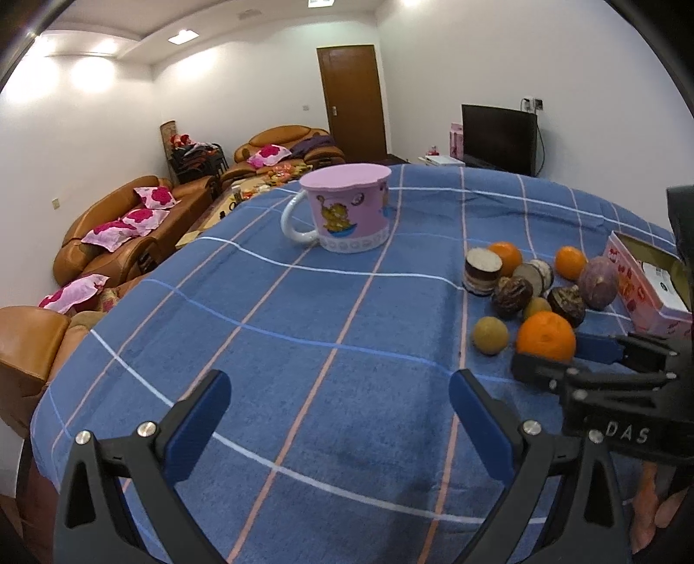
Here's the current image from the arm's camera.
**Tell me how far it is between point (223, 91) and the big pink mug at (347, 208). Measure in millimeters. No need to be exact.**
4372 millimeters

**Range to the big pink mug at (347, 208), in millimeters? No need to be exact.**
251 millimeters

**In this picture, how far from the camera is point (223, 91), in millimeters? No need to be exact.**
2849 millimeters

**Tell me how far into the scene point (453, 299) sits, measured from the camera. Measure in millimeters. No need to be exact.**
206 millimeters

